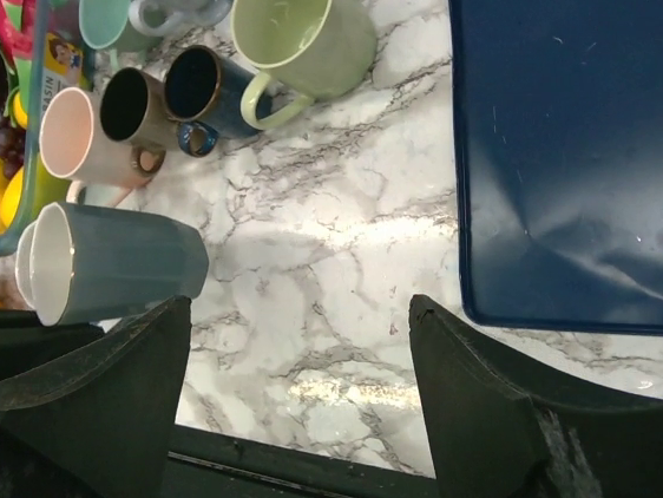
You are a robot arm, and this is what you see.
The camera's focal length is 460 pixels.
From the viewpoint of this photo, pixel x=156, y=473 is 11.4 cm away.
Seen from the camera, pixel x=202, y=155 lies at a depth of 39.8 cm.
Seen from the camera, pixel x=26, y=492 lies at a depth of 6.5 cm.
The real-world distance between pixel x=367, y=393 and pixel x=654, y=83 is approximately 29.0 cm.
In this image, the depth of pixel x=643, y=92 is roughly 29.2 cm.
